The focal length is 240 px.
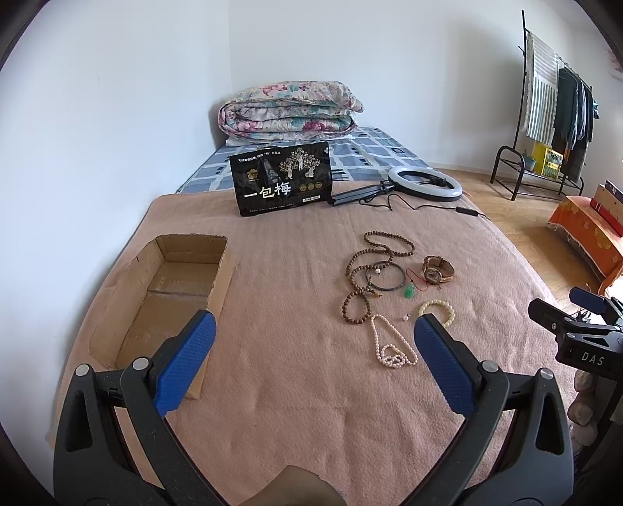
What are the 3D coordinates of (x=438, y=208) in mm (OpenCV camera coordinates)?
(345, -103, 589)

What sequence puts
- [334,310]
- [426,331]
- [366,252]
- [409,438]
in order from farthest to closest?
1. [366,252]
2. [334,310]
3. [409,438]
4. [426,331]

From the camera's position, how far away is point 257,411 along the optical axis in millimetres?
226

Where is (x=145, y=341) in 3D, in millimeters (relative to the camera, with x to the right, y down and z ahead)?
(-251, 145, 277)

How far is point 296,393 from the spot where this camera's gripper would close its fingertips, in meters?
0.18

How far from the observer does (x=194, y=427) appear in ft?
0.65

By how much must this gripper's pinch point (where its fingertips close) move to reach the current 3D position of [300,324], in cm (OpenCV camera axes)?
(-1.6, 7.6, 19.4)

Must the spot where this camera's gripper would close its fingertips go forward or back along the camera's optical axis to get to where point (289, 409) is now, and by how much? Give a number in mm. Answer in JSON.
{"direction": "forward", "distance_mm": 99}

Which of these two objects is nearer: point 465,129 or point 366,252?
point 366,252

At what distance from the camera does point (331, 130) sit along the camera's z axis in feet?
3.83

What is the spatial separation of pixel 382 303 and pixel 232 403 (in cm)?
25.6

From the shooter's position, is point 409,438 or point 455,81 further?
point 455,81

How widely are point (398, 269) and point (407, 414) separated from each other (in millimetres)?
251

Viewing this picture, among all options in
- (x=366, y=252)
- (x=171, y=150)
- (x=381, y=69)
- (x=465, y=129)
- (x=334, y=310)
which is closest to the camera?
(x=334, y=310)

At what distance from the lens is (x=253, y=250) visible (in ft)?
1.50

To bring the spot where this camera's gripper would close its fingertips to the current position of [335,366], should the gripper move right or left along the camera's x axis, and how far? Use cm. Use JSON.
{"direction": "right", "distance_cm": 3.0}

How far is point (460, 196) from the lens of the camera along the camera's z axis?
63.3 centimetres

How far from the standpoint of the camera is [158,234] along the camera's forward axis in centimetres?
50.0

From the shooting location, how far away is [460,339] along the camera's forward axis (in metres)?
0.28

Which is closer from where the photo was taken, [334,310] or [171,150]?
[334,310]

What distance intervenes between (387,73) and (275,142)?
3.359 feet

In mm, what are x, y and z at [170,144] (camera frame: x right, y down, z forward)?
(-503, -361, 693)

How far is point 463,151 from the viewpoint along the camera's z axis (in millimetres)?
1696

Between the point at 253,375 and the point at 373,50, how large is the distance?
1.87m

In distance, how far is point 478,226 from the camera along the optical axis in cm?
51.4

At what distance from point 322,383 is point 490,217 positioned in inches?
58.34

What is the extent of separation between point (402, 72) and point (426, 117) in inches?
16.15
